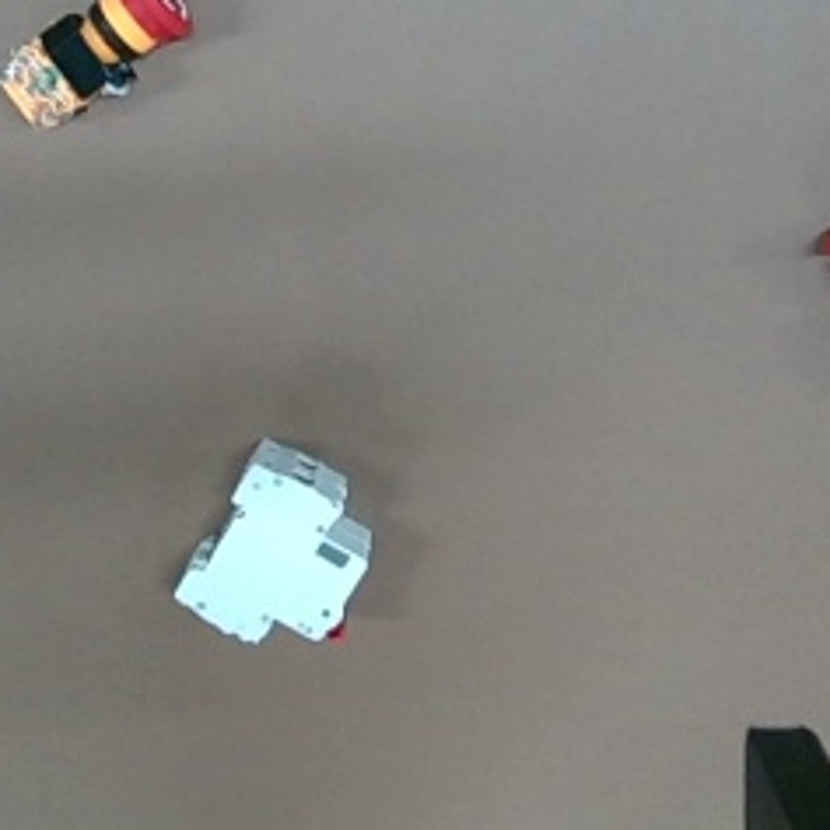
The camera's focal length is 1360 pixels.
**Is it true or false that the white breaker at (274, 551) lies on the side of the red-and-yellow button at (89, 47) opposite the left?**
true

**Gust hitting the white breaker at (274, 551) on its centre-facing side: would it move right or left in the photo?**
left

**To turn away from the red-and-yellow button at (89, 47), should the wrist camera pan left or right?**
right

